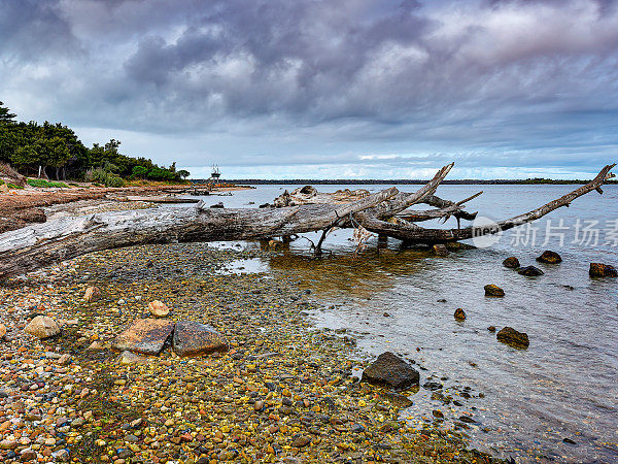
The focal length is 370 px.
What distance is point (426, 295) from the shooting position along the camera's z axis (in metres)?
9.00

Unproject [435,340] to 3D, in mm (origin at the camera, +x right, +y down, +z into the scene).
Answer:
(2072, 1797, 6196)

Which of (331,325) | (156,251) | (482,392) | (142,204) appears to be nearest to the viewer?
(482,392)

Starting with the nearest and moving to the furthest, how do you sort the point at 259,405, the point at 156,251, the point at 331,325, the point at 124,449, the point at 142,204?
1. the point at 124,449
2. the point at 259,405
3. the point at 331,325
4. the point at 156,251
5. the point at 142,204

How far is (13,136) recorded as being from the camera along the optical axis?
49.6 m

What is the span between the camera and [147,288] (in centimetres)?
827

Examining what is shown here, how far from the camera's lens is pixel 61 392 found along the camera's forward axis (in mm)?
3865

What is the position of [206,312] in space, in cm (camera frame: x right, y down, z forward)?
(-197, 154, 690)

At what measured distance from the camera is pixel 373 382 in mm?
4679

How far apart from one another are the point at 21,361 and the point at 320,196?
1626cm

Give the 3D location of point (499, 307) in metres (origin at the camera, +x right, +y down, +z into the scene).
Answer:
(4.10, 1.64, 8.21)

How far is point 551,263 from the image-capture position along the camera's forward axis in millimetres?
13696

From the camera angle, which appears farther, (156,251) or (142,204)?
(142,204)

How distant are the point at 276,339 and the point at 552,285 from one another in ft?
28.1

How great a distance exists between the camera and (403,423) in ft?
12.9

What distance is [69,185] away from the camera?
51.5 meters

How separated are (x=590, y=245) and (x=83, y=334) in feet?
68.0

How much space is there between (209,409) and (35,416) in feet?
5.42

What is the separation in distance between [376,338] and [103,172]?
7485cm

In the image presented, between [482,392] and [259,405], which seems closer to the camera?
[259,405]

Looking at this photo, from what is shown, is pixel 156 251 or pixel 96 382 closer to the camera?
pixel 96 382

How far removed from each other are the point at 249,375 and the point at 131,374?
146 centimetres

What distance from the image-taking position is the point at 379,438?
3653 mm
